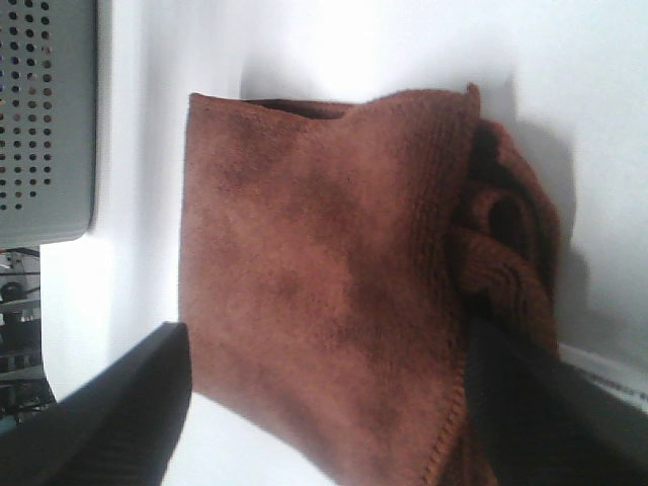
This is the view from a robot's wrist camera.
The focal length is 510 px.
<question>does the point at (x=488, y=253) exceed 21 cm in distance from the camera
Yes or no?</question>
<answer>no</answer>
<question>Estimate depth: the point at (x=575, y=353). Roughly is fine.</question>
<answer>13 cm</answer>
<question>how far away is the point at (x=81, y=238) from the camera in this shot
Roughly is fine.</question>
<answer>46 cm</answer>
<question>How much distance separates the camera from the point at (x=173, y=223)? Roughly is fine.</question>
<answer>32 cm</answer>
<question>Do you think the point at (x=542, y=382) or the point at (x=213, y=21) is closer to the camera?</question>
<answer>the point at (x=542, y=382)</answer>
